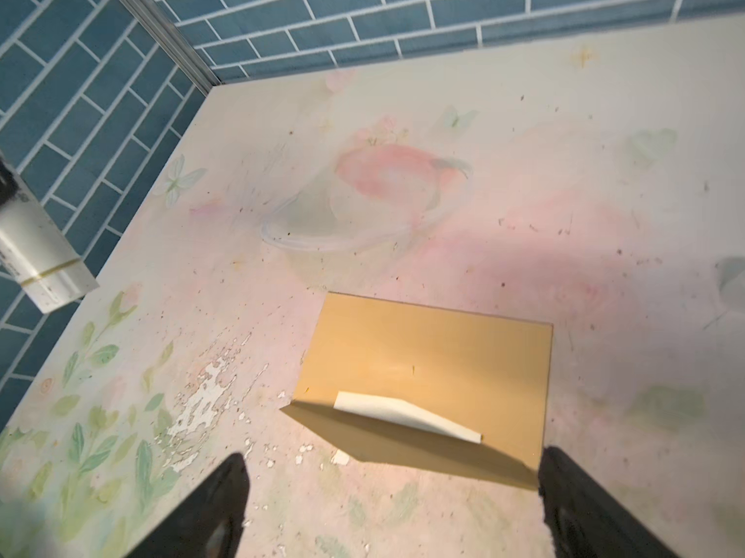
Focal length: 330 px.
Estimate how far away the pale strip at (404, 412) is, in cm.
28.9
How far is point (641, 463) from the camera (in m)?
0.218
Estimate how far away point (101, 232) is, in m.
0.579
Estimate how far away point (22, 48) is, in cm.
47.2
